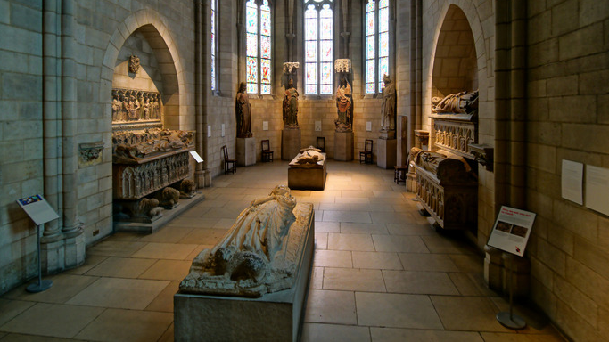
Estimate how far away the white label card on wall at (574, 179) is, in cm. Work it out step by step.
Edge pixels: (572, 161), (571, 201)
Actual span ≈ 34.9 cm
Span in pixels = √((572 − 571)² + (201 − 161)²) = 40 px
Focal length ≈ 380 px
Depth = focal length × actual span ÷ span in pixels = 380 × 34.9 ÷ 40 = 331.6 cm
